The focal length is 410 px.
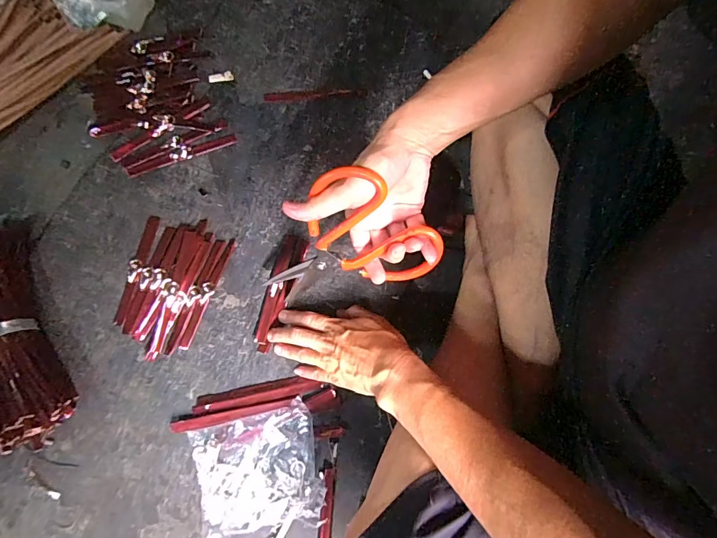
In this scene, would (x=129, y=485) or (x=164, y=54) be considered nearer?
(x=129, y=485)

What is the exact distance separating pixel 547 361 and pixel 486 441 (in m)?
0.151

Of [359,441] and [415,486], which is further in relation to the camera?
[359,441]

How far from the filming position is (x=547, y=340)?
42.6cm

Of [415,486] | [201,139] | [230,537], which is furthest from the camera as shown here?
[201,139]

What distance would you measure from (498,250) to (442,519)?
25.9cm

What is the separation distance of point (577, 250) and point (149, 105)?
541mm

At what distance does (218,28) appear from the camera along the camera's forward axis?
1.855 ft

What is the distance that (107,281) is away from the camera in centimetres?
50.6

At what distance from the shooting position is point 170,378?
0.495m

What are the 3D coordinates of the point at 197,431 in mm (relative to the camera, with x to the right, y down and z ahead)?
(-184, 185, 476)

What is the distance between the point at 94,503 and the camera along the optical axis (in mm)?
468

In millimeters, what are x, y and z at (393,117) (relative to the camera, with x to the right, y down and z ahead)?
(32, -135, 362)

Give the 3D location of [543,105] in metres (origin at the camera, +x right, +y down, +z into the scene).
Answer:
(0.172, -0.152, 0.375)

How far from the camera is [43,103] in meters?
0.583

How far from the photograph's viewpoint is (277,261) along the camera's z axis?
52.7 centimetres

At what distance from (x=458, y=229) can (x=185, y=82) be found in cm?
41.9

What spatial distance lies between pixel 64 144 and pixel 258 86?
0.888ft

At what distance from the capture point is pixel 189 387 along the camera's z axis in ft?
1.616

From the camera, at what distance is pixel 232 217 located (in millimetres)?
529

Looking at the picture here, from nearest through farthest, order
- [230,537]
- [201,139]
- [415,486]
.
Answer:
[415,486], [230,537], [201,139]

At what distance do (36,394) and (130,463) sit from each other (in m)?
0.128

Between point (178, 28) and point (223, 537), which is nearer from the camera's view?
point (223, 537)
